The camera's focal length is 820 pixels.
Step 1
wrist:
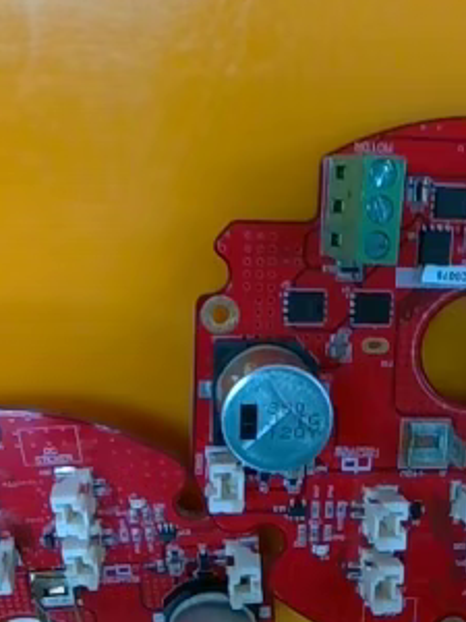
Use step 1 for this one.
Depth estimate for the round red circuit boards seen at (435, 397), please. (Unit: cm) 13.5
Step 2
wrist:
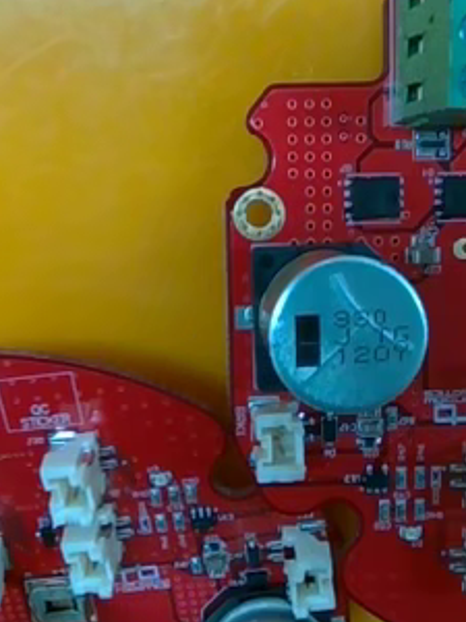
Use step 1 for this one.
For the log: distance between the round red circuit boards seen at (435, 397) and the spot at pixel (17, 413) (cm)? 6.8
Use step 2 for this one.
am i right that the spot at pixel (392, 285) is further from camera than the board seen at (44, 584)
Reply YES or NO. NO
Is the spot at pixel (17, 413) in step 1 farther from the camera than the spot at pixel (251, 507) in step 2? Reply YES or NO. YES
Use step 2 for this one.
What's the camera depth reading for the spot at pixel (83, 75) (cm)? 10.1
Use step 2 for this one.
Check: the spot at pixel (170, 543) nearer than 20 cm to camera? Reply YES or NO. YES
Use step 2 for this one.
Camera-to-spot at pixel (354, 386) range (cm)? 8.2
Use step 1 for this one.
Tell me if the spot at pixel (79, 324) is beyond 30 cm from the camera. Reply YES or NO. NO
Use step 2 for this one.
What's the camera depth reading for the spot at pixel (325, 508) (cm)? 10.3
